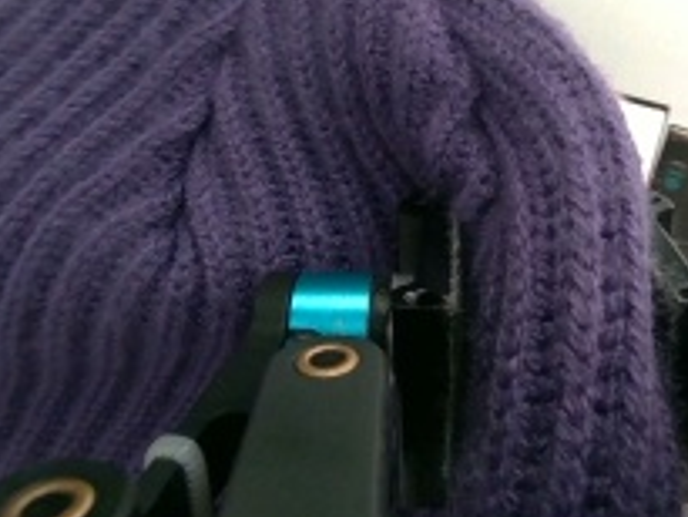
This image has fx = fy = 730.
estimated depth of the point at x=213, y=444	2.8 in.
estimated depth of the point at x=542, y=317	3.2 in.
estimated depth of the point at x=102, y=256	4.1 in.
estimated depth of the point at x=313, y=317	3.3 in.
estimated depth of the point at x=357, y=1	3.9 in.
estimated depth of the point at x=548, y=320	3.2 in.
